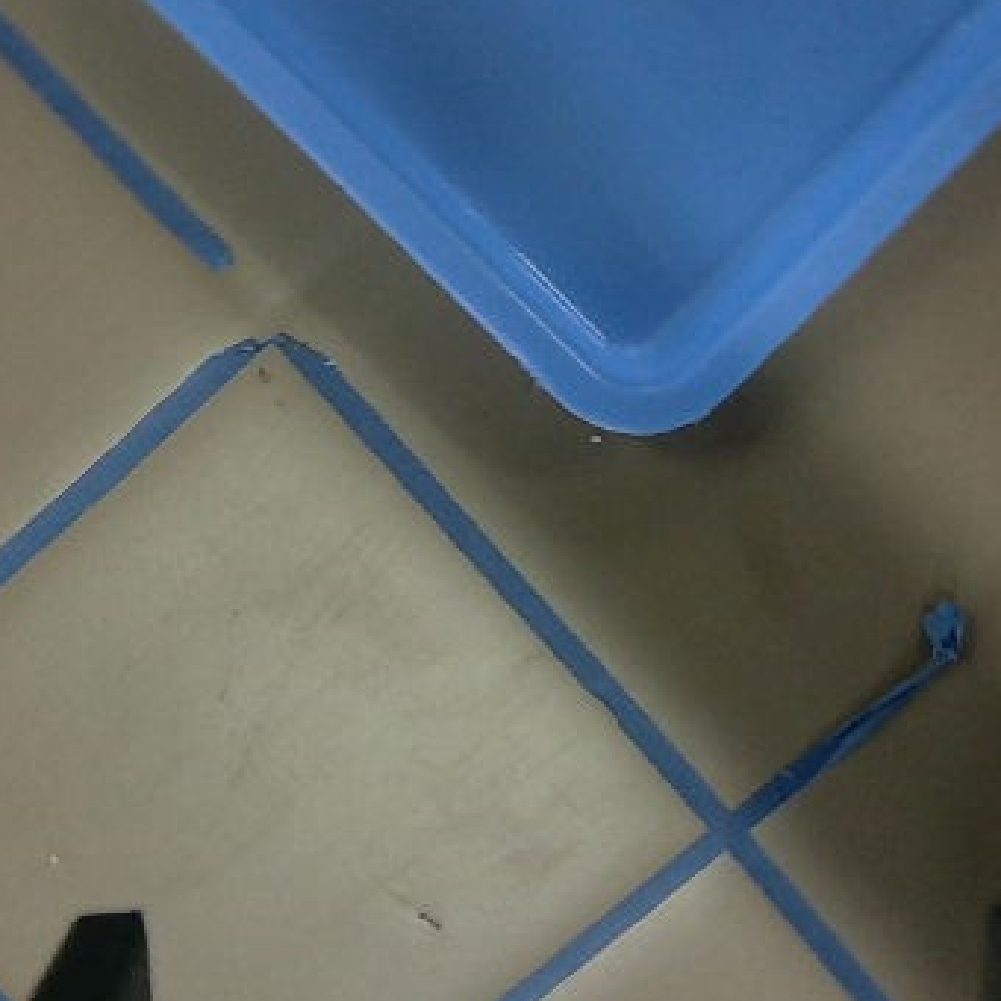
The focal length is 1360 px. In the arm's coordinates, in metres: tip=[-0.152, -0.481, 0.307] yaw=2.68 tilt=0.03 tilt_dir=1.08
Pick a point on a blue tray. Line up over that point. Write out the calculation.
Blue tray: at (640, 133)
Where the gripper would land: (504, 477)
Offset right in the picture ~ 0.045 m
Offset up in the picture ~ 0.116 m
Picture right, in the arm's axes = (cos(yaw), sin(yaw)) = (cos(2.68), sin(2.68)) = (-0.895, 0.445)
Picture up, in the arm's axes = (-sin(yaw), cos(yaw)) = (-0.445, -0.895)
Move = offset right * picture right + offset up * picture up = 0.045 * (-0.895, 0.445) + 0.116 * (-0.445, -0.895) = (-0.092, -0.084) m
New position = tip + move = (-0.152, -0.481) + (-0.092, -0.084) = (-0.244, -0.565) m
Distance to move = sqrt((-0.092)**2 + (-0.084)**2) = 0.125 m
Lined up before moving (within 0.02 m)? 0.125 >= 0.02, so no
